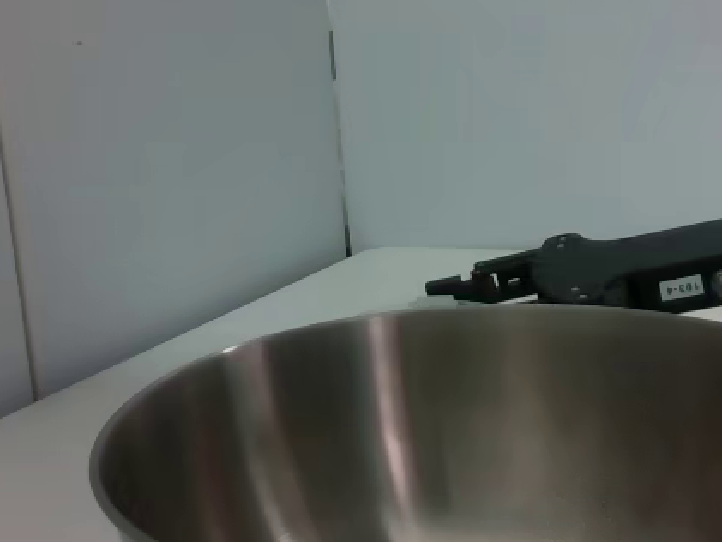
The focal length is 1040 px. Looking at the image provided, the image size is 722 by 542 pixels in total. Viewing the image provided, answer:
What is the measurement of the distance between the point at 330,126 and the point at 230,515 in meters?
0.603

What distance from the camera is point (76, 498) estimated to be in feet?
1.572

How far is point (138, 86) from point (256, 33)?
0.507ft

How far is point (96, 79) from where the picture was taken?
2.174 ft

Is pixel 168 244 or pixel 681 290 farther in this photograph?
pixel 168 244

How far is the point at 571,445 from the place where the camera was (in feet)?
1.288

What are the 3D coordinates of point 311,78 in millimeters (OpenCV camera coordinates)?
(-43, -167, 895)

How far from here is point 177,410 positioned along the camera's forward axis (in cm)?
35.1

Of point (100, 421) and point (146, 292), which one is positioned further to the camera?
point (146, 292)

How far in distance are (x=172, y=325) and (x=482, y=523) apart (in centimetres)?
38.6

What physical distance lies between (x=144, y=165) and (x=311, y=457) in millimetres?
366

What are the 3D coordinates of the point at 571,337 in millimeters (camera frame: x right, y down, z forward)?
(78, 24, 397)

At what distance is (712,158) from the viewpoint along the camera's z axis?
82.4 centimetres

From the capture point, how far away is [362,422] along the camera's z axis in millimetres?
406

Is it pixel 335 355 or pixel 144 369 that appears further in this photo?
pixel 144 369

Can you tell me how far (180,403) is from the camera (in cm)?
35.3

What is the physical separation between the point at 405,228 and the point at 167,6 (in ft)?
1.047

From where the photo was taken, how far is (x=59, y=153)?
63.6 centimetres

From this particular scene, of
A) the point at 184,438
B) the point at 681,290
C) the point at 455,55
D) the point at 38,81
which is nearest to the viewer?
the point at 184,438

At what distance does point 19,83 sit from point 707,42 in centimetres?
50.6

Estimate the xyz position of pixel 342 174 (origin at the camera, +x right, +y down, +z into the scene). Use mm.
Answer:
(-17, -88, 949)

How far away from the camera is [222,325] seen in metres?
0.747

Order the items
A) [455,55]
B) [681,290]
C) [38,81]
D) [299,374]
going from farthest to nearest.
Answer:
1. [455,55]
2. [38,81]
3. [681,290]
4. [299,374]
